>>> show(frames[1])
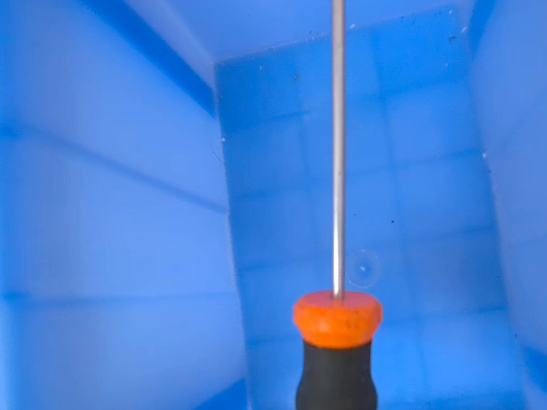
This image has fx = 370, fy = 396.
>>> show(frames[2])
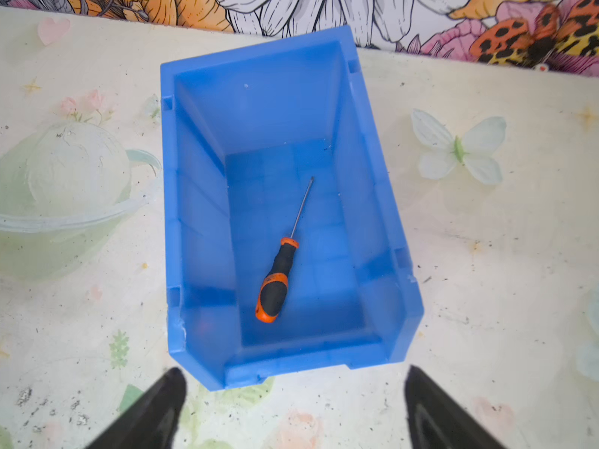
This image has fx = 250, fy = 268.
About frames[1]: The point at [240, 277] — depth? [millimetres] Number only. 178
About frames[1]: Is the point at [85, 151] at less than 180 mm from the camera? Yes.
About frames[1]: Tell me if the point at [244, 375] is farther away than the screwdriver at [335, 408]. Yes.
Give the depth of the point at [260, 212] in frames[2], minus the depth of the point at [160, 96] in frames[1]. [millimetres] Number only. 126
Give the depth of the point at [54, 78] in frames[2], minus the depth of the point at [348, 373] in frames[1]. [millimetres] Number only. 277
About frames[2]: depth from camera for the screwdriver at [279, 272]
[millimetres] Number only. 241
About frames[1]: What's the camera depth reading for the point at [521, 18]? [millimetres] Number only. 108
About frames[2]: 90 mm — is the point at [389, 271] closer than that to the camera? No.
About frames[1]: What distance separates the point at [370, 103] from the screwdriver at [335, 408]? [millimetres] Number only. 138
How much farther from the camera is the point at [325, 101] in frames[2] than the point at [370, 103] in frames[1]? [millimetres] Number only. 64
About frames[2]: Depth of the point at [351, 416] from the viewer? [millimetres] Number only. 226
